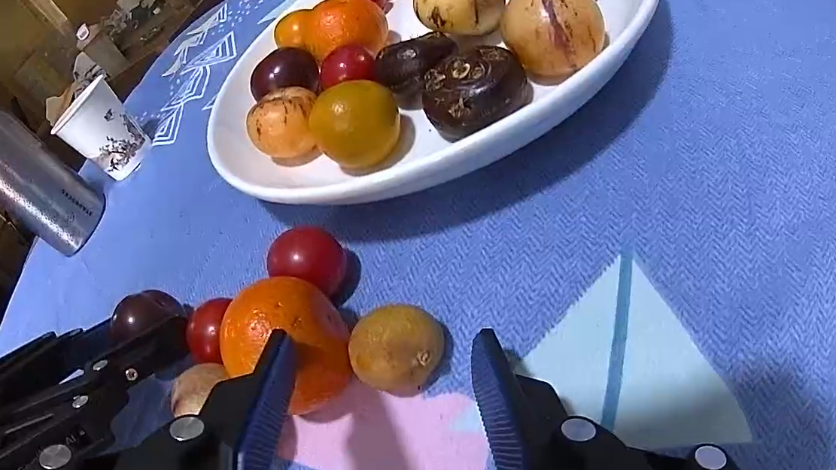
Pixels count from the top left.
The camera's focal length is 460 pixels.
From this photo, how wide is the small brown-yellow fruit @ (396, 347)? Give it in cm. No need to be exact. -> 3 cm
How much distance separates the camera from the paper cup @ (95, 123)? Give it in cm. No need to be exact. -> 34 cm
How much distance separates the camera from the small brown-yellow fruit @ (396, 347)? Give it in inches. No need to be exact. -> 5 in
